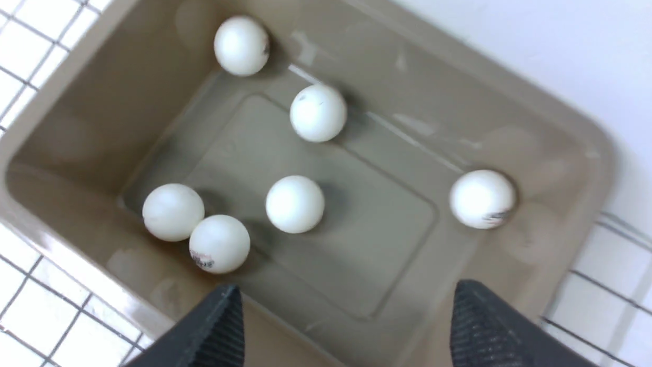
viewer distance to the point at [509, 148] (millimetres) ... 287
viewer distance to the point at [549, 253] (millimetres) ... 239
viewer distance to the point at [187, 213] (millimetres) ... 285
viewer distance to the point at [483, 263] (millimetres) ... 297
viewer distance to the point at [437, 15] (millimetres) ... 339
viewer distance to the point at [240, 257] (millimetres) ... 283
